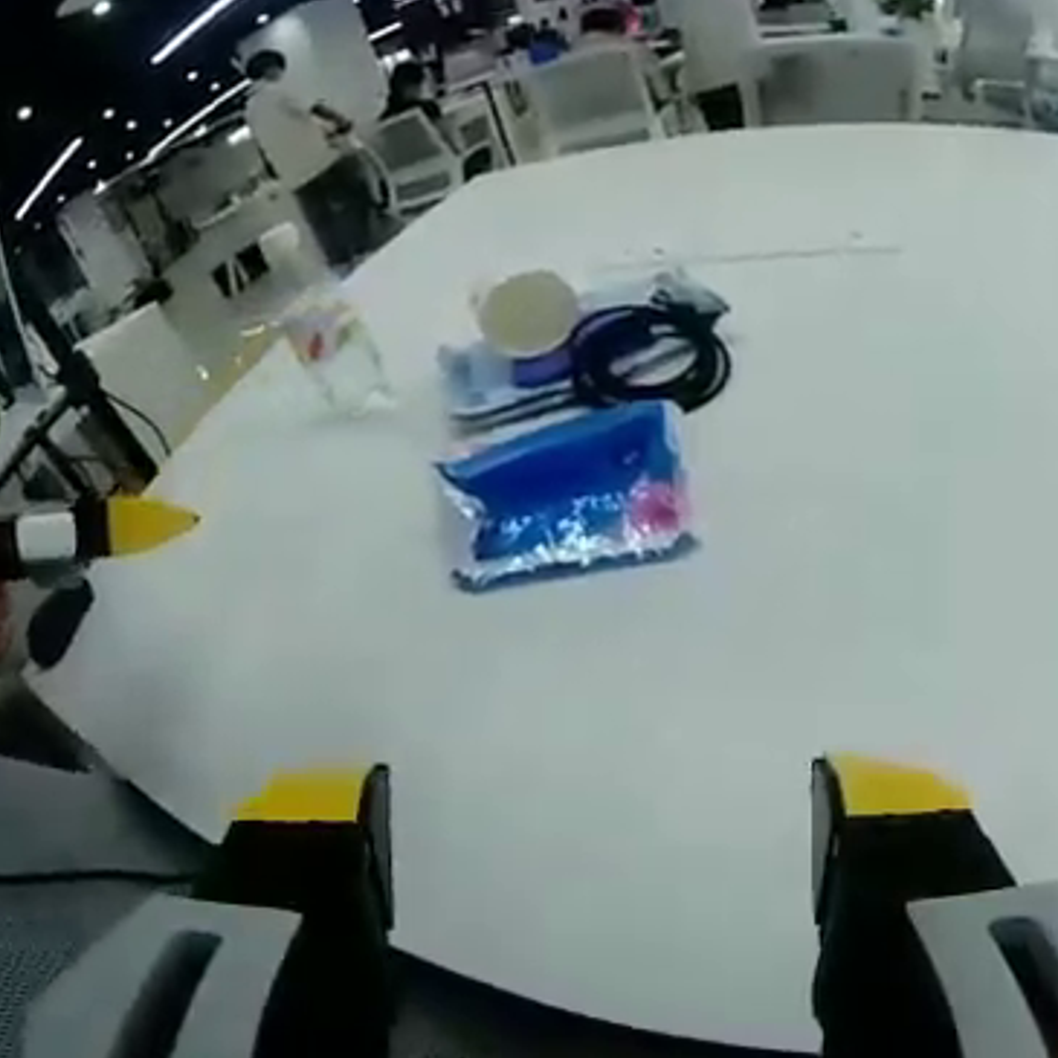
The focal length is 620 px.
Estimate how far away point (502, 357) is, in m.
0.466
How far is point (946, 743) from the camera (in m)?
0.199
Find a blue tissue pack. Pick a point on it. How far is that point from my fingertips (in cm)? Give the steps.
Where the fingertips would meet: at (647, 760), depth ≈ 12.8 cm
Blue tissue pack: at (575, 497), depth ≈ 32.8 cm
Ahead = object depth - fingertip depth = 32.8 - 12.8 = 20.0 cm
Right of the fingertips ≈ -2.3 cm
Down from the fingertips ≈ -6.2 cm
Distance = √(ahead² + right² + down²) = √(20.0² + (-2.3)² + (-6.2)²) = 21.1 cm
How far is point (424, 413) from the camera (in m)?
0.469
